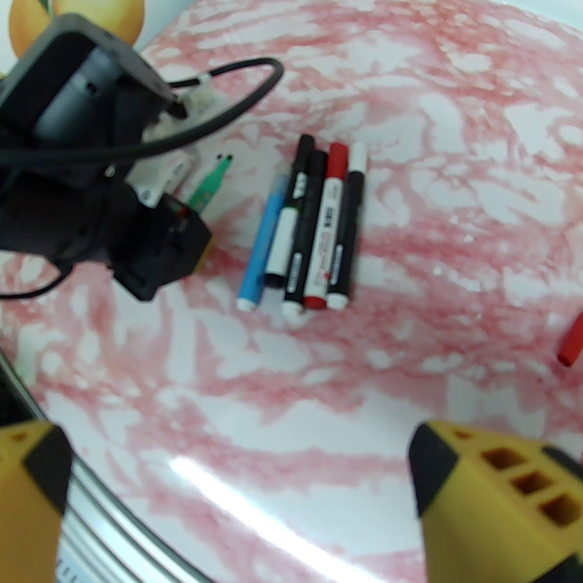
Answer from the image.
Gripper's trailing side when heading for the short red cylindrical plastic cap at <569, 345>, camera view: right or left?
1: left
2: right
1
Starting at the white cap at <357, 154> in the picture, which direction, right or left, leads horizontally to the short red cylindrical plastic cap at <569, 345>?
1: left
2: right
2
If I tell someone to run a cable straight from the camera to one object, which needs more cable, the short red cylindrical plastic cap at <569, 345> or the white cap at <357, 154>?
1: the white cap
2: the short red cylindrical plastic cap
1
